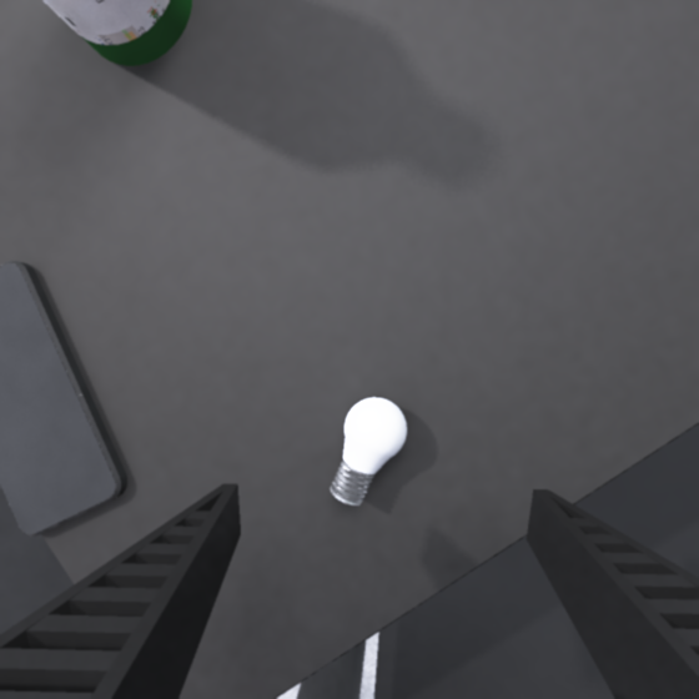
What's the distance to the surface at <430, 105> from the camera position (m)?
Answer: 0.19 meters.
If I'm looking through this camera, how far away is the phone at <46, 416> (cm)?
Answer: 21 centimeters.
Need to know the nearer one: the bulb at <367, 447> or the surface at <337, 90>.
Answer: The bulb at <367, 447>.
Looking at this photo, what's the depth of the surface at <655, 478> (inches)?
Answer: 16 inches.
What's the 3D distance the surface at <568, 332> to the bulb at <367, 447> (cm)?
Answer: 11 centimeters.
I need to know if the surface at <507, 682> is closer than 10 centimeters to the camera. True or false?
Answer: False.
